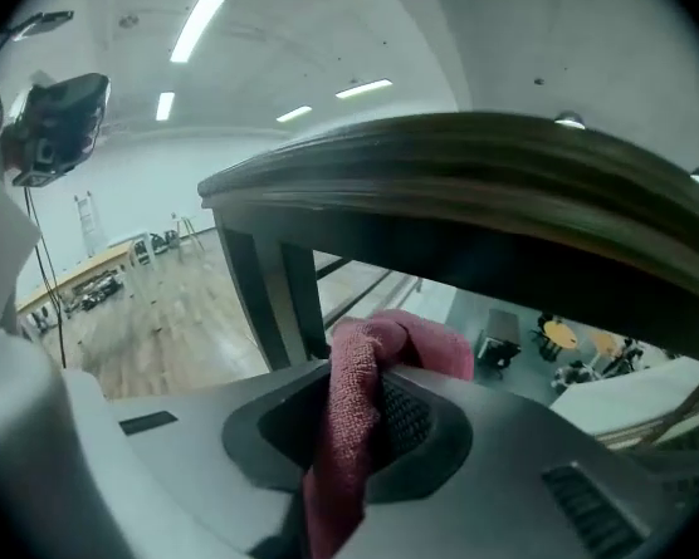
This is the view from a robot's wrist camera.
The camera is separated from the spot at pixel x=380, y=98 by 3.9 m.
The z-distance from the camera to the spot at pixel x=475, y=334 is 5.1 m.
A string stretched from the spot at pixel x=380, y=98 to the spot at pixel x=415, y=309 would measure 5.7 m.
Checking the spot at pixel x=340, y=118 against the spot at pixel x=415, y=309, the farther from the camera turns out to be the spot at pixel x=340, y=118.
The spot at pixel x=497, y=361 sits 3.7 m from the camera.
Of the two, the spot at pixel x=330, y=124 and the spot at pixel x=482, y=356, the one nearest the camera is the spot at pixel x=482, y=356.
distance from the spot at pixel x=497, y=361 to the spot at pixel x=482, y=356 is roughly 0.5 m
